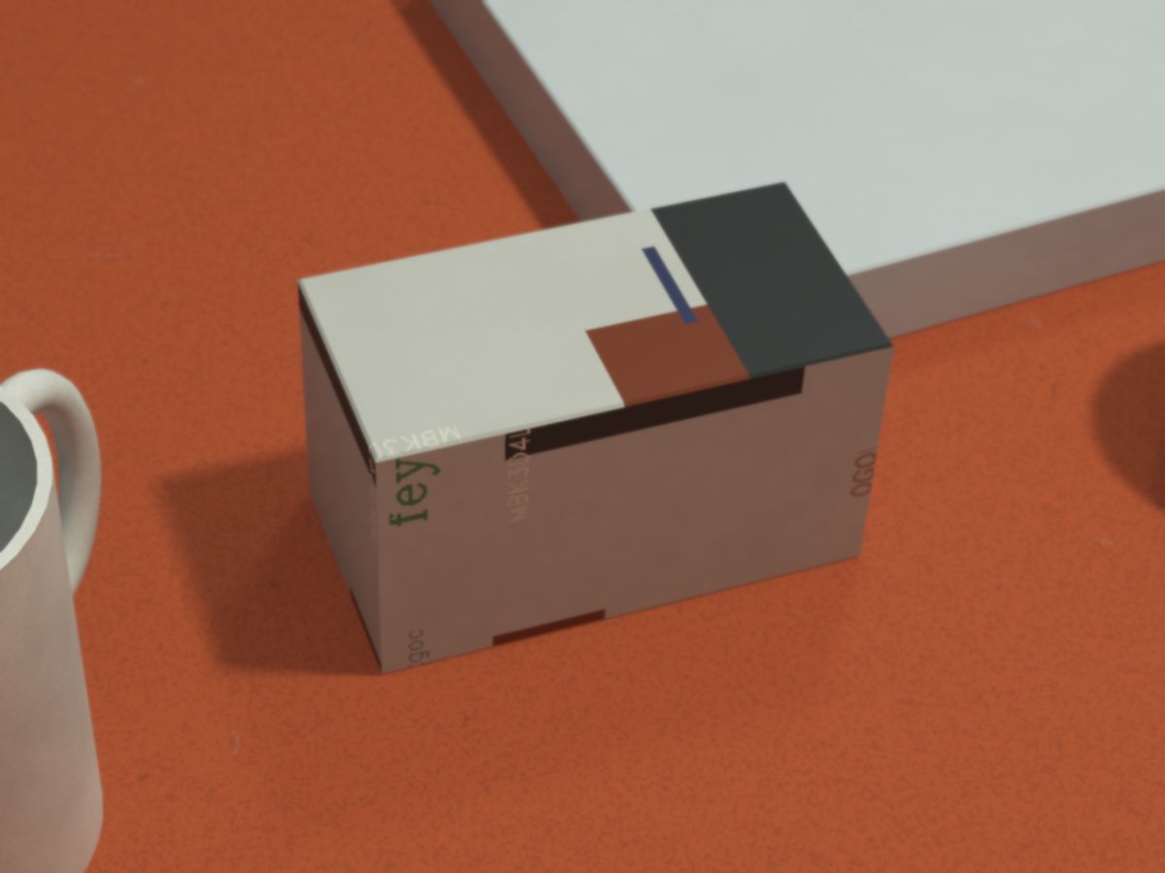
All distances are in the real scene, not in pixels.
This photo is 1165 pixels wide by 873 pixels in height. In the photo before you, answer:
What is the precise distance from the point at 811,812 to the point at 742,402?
10.1 centimetres

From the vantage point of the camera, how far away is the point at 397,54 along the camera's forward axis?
83.8 cm

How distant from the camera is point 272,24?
2.781 feet

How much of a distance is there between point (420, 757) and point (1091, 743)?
16.7 centimetres

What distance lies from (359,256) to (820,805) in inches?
9.31

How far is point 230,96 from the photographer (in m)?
0.82

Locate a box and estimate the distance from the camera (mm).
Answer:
(588,420), 610 mm

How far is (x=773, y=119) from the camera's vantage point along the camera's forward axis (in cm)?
76.9

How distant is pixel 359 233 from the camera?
0.77 metres

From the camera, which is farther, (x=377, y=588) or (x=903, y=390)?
(x=903, y=390)

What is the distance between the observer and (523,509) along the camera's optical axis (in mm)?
623

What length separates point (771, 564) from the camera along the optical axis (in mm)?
671

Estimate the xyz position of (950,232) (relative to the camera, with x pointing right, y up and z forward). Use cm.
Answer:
(10.5, 5.8, 73.3)

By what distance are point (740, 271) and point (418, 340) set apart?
0.278ft

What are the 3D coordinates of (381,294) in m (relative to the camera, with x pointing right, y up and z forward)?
(-0.050, 0.035, 0.636)

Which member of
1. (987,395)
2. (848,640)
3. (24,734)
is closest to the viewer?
(24,734)

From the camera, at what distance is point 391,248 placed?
30.21 inches

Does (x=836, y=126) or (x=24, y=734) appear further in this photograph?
(x=836, y=126)
